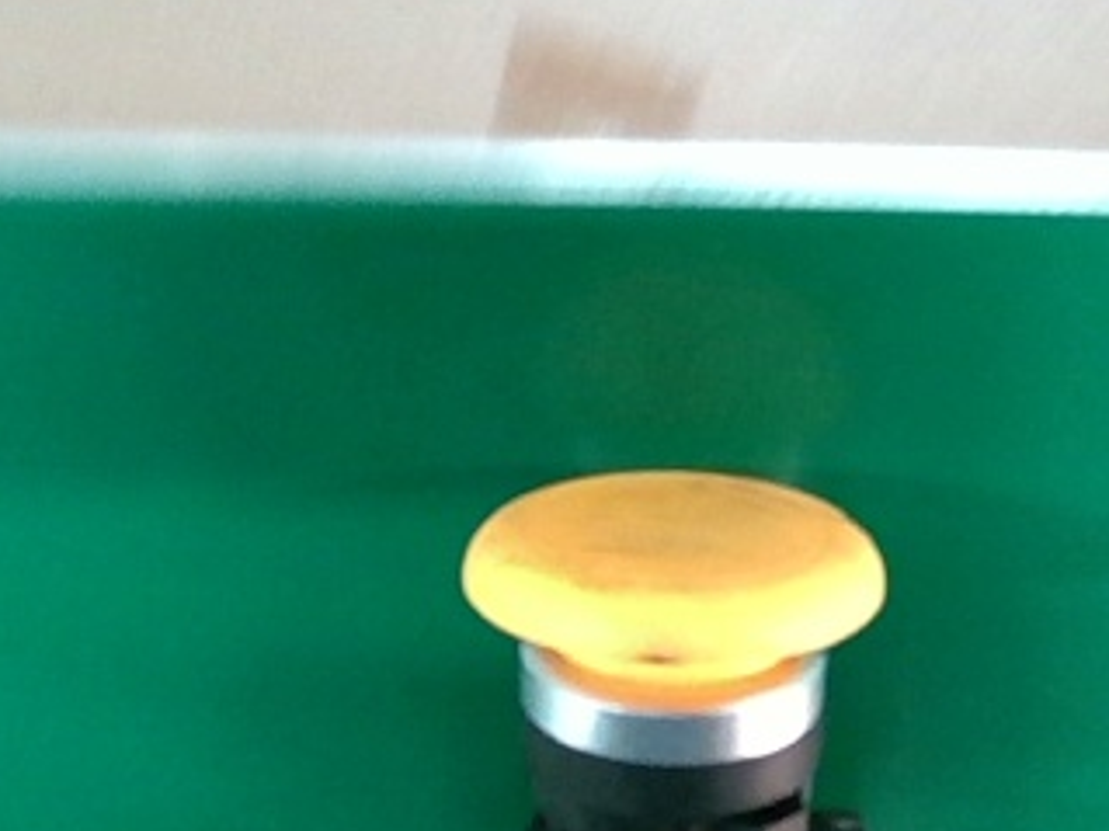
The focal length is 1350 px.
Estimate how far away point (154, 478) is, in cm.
14.6
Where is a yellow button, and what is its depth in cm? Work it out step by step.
Pixel: (672, 585)
Endpoints: (468, 597), (884, 573)
Span in the image = sqrt((884 - 468)**2 + (597 - 573)**2) = 417 px
Physical span ~ 4.0 cm
Depth = focal length * physical span / span in the image = 1350 * 4.0 / 417 = 12.9 cm
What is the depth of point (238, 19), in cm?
19.7
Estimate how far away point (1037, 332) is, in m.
0.144
